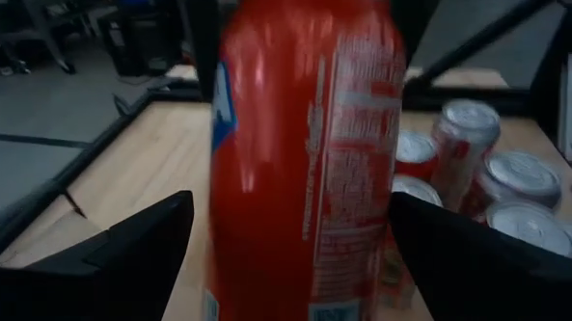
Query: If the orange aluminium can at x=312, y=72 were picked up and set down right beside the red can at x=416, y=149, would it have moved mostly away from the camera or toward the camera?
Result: Away from the camera.
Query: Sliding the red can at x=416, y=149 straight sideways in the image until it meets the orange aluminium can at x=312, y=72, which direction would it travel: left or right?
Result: Left.
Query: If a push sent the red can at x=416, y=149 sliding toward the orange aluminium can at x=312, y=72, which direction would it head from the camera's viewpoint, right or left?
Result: Left.
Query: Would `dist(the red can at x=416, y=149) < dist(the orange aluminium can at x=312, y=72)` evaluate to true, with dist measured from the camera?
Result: No.
